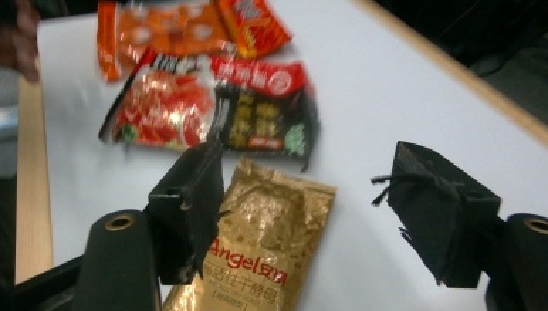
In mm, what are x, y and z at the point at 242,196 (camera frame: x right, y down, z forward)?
(-27, 35, 265)

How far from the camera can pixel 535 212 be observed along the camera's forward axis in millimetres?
296

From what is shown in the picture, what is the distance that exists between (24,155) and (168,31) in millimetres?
228

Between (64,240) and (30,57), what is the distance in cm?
16.3

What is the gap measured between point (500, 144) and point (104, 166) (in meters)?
0.43

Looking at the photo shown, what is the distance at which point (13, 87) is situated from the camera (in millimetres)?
1303

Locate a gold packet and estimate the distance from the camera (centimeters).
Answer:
[260,249], 23.7 centimeters

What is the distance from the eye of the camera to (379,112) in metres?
0.37

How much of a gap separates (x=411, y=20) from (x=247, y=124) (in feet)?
4.61

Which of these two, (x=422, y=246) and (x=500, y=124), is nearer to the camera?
(x=422, y=246)

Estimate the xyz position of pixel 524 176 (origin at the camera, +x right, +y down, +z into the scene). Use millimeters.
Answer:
(264, 22, 322)

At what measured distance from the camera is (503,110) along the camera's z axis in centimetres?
39.6

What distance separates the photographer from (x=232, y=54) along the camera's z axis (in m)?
0.41

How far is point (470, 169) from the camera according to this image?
0.33 metres

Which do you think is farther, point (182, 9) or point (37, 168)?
point (182, 9)

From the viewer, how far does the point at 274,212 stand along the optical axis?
0.26 metres

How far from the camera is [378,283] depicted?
24.9cm
